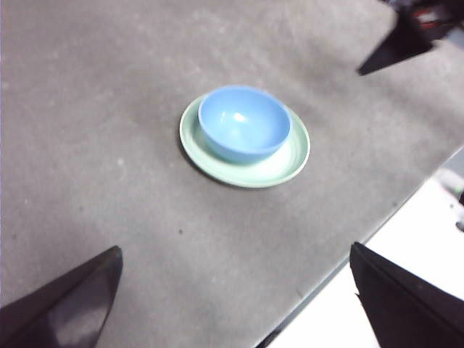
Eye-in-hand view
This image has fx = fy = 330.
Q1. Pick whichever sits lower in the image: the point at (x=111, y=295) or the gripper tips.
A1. The point at (x=111, y=295) is lower in the image.

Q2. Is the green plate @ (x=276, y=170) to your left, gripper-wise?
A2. No.

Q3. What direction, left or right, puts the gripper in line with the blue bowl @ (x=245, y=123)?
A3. Right, as far as I can tell.

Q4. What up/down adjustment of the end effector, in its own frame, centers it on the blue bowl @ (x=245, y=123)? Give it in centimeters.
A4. You'd move 4 cm down.

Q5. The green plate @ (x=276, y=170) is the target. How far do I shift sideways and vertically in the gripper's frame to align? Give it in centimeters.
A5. Move 6 cm right and 9 cm down.

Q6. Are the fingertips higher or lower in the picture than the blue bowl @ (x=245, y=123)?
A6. The fingertips are lower in the picture.

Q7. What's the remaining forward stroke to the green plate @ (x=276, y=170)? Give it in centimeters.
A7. 35 cm.

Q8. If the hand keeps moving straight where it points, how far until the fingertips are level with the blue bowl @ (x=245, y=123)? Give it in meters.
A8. About 0.42 m along the axis.

